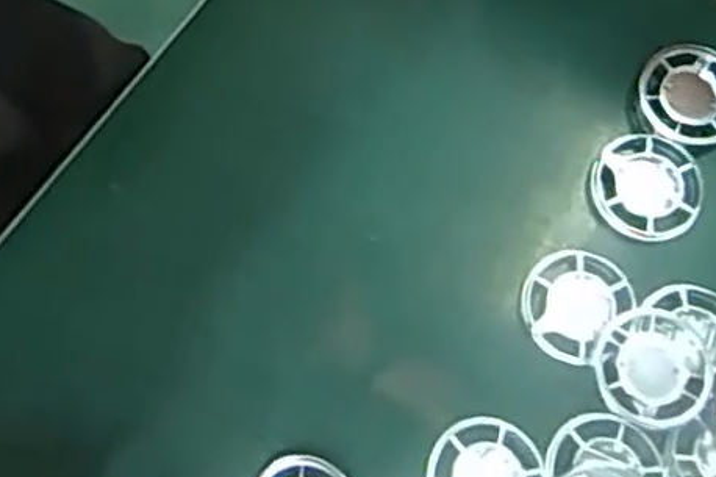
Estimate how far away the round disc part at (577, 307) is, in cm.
35.1
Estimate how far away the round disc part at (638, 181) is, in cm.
36.9
